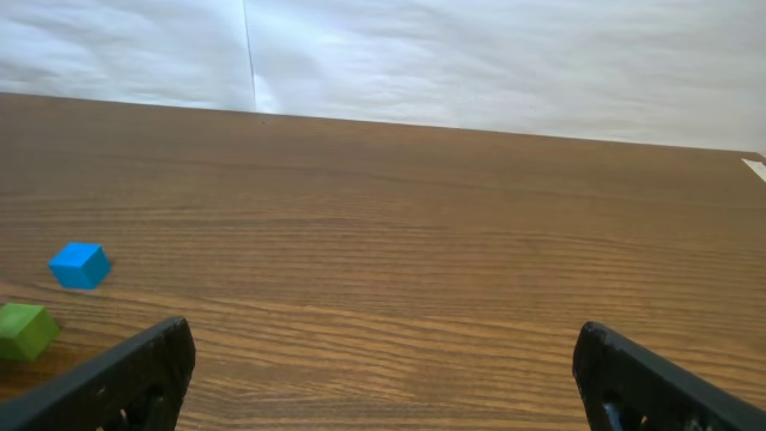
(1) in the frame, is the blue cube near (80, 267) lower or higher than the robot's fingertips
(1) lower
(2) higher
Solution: 2
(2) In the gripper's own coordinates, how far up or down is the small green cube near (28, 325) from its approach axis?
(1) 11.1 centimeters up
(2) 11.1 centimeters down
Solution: 2
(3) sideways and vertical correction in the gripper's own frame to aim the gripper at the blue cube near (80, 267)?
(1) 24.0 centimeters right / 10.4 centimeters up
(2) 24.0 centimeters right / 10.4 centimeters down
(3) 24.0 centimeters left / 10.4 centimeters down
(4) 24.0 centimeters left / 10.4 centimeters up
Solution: 3
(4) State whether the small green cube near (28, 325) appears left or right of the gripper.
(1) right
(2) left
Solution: 2
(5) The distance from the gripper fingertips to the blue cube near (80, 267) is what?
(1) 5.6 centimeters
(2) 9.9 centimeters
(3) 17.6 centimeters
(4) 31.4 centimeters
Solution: 4
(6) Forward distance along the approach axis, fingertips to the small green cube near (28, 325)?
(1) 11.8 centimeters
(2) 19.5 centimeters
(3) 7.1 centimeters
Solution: 1
